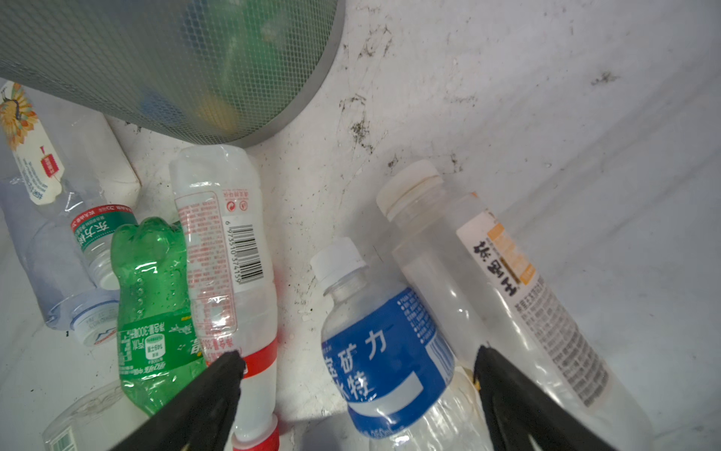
Prompt: Are both of these false from the camera's view: 'the green bottle seen at (161, 360) is left of the gripper' and 'the gripper is right of the green bottle seen at (161, 360)'?
Response: no

Prompt: With columns numbered from the left edge, is the column shift that would bring the green bottle seen at (161, 360) to the centre positive or negative?
Response: positive

Prompt: Pulled directly away from the camera, would the green bottle seen at (161, 360) lead the way ahead of the blue-labelled bottle seen at (414, 407)?
Response: yes

Prompt: Consider two claims. First: the green bottle seen at (161, 360) is farther from the lens than the blue-labelled bottle seen at (414, 407). Second: the blue-labelled bottle seen at (414, 407) is farther from the lens than the green bottle seen at (161, 360). Which one is wrong, the first claim or the second claim?
Response: the second claim

